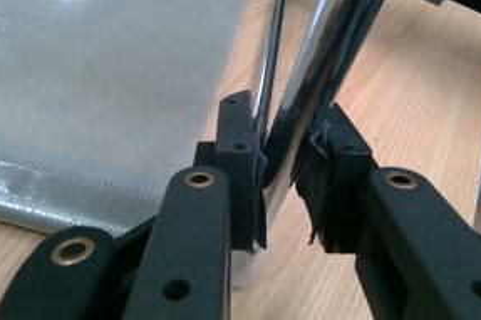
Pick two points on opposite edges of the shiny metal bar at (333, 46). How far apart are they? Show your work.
Actual size ≈ 1.1 cm
Edge pixels: (306, 33), (354, 57)
Size in the image = √((354 − 306)² + (57 − 33)²) = 54 px
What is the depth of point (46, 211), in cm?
12.9
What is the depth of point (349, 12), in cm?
7.0
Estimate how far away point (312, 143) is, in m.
0.086
